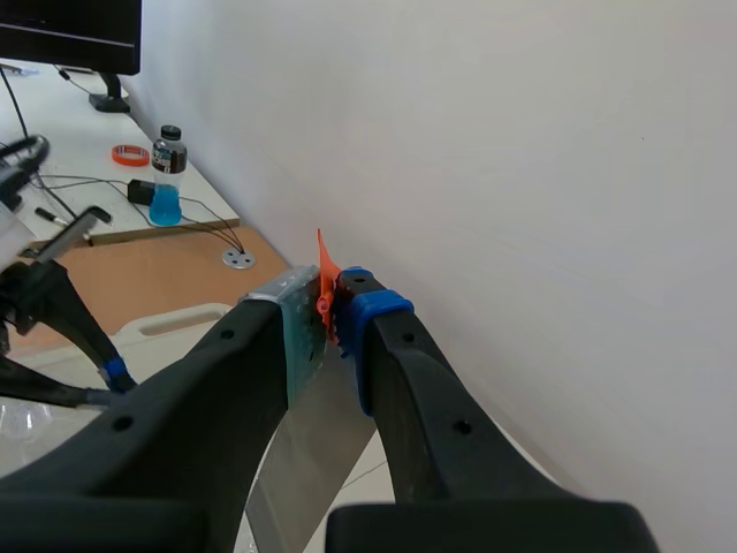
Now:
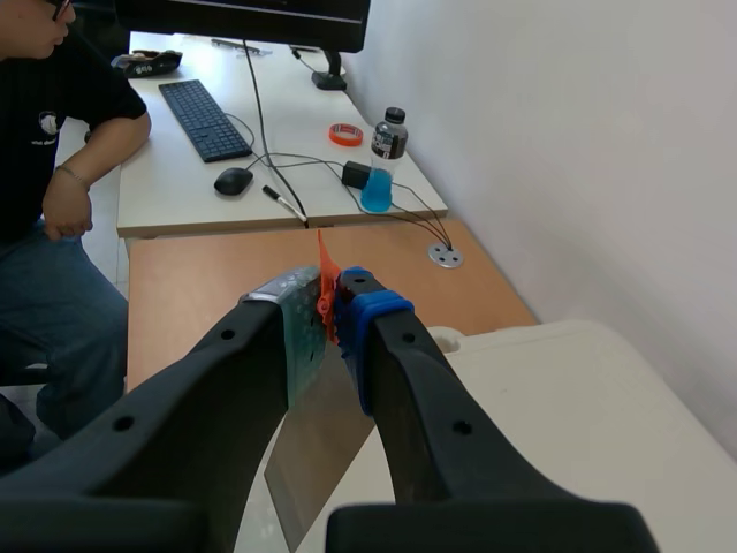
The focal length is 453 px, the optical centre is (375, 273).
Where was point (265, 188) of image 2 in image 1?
[38, 210]
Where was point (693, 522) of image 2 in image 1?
hidden
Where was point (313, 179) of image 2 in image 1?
[95, 198]
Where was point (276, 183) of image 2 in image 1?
[52, 205]
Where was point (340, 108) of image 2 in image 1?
[124, 130]
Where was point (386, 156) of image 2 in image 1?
[167, 170]
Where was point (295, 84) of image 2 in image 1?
[70, 106]
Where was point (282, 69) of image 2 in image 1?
[54, 91]
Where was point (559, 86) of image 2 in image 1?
[309, 105]
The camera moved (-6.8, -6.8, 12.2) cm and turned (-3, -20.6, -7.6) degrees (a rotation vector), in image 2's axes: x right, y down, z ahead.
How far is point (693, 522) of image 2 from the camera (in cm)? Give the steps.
In image 1: hidden, so can't triangulate
Depth ~ 38.5 cm
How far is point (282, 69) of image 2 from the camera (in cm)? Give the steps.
In image 1: (54, 91)
Lens distortion: small
Without the rotation = (54, 91) rotated by (3, 20.6, 7.6) degrees = (275, 67)
Parallax in x = 275 - 282 = -7 px, too small to triangulate
Depth ~ 146.6 cm
